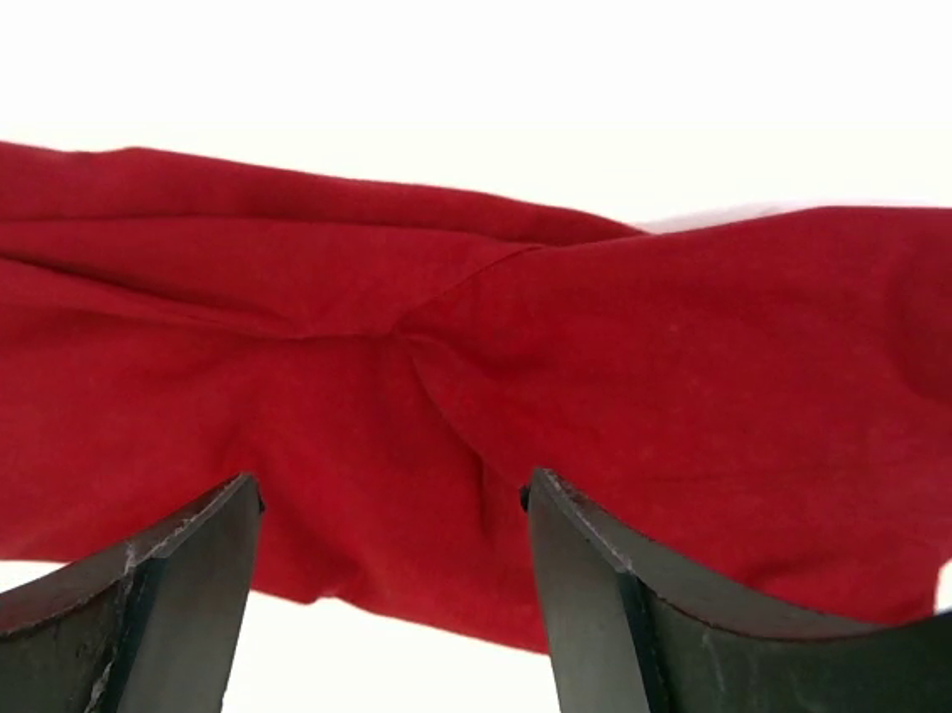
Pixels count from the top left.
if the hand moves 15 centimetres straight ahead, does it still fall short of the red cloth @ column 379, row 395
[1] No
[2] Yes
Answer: 1
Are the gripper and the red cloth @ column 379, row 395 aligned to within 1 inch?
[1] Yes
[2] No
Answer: 2
